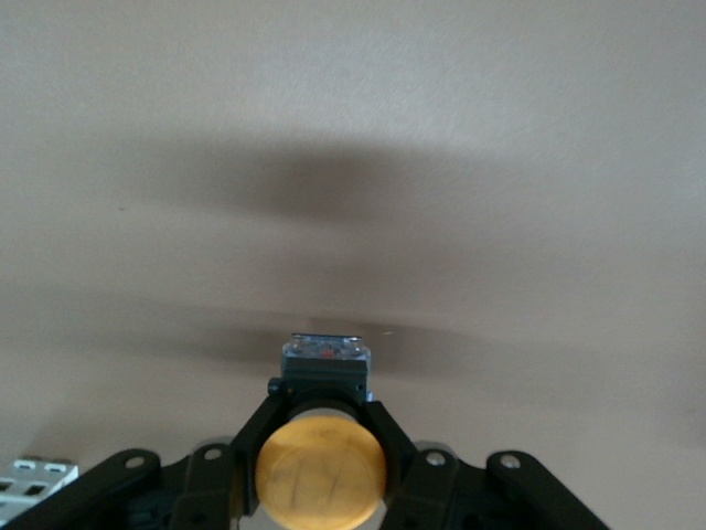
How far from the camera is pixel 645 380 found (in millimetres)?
233

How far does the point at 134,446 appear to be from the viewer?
24.2cm

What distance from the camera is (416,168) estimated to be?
0.664ft

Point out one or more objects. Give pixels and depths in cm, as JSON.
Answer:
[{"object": "yellow button", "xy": [320, 469], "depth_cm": 11.9}]

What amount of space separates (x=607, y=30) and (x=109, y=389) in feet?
0.997

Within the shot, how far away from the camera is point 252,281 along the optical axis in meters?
0.217

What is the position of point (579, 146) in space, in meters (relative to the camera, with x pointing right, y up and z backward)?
(0.106, 0.057, -0.200)

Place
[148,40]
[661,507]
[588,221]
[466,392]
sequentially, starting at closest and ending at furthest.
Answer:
1. [148,40]
2. [588,221]
3. [466,392]
4. [661,507]

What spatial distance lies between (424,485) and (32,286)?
220 millimetres

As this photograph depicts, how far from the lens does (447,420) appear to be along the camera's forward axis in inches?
9.40

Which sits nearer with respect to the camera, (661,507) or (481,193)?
(481,193)

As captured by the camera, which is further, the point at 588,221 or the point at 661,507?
the point at 661,507

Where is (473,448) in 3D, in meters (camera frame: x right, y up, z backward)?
(0.068, -0.104, -0.244)

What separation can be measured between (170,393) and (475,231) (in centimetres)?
18.5

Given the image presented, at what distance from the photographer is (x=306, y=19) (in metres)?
0.186

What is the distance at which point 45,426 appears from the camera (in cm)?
23.9

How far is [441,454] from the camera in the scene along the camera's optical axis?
0.116 metres

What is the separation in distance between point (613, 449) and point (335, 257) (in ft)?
0.643
